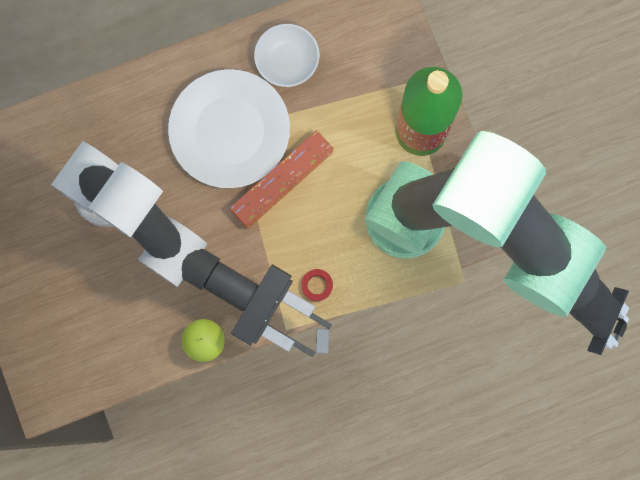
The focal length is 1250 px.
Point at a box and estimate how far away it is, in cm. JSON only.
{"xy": [282, 179], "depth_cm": 206.7}
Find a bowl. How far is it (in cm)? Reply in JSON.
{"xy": [286, 55], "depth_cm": 213.2}
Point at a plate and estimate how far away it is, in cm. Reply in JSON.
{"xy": [229, 128], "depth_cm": 211.3}
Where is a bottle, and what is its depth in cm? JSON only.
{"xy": [428, 110], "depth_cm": 185.8}
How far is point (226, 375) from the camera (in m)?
2.900
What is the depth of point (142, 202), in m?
1.811
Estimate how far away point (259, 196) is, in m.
2.063
